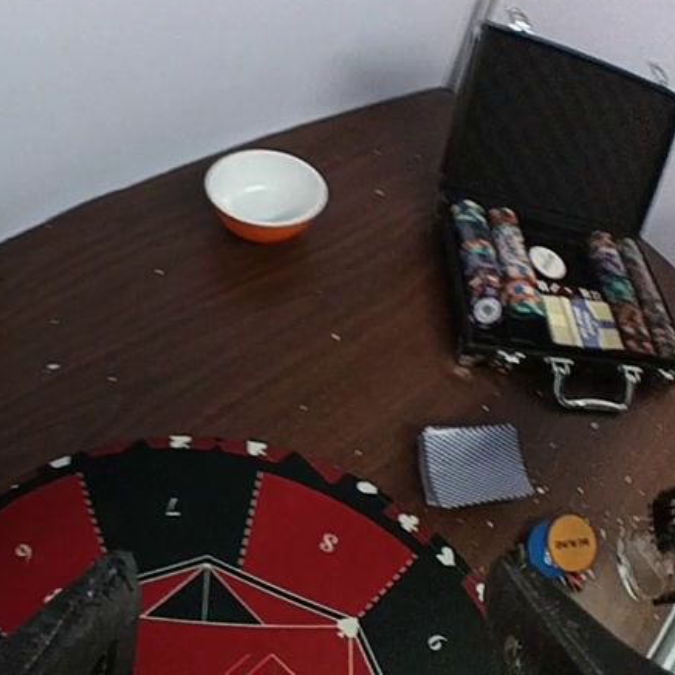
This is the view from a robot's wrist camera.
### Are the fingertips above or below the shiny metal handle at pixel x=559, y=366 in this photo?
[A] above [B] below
[B]

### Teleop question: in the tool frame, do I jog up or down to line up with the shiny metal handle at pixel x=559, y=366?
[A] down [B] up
[A]

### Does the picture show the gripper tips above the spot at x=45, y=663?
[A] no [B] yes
[B]

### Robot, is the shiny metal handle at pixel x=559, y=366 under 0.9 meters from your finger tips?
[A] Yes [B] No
[A]

